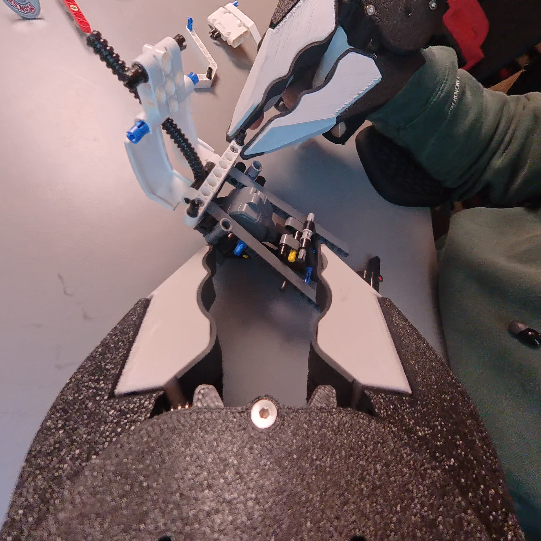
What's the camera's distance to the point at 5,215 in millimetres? That's 132 mm.
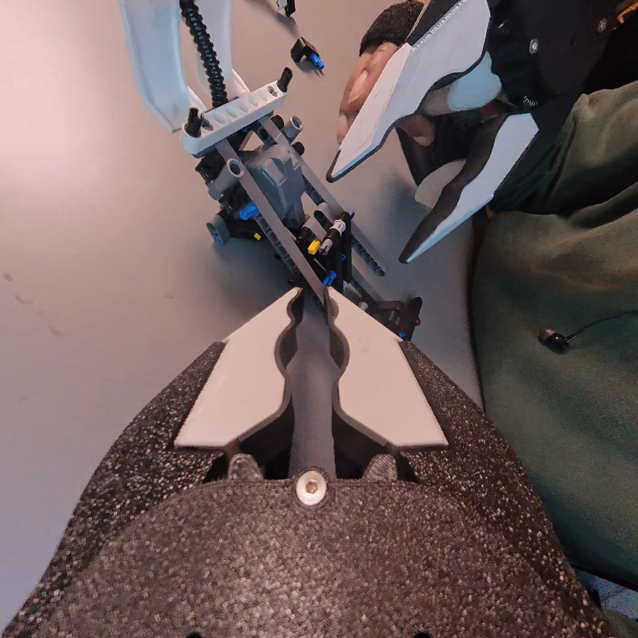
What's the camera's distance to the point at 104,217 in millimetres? That's 135 mm.
